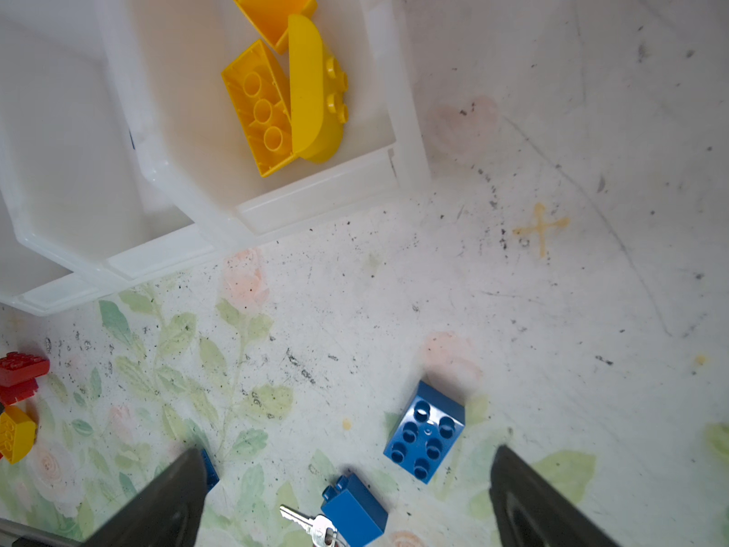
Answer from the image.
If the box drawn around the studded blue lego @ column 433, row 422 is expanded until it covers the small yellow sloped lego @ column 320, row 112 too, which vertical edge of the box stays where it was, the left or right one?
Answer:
right
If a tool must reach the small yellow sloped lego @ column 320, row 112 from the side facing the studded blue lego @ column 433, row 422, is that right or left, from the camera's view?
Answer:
right
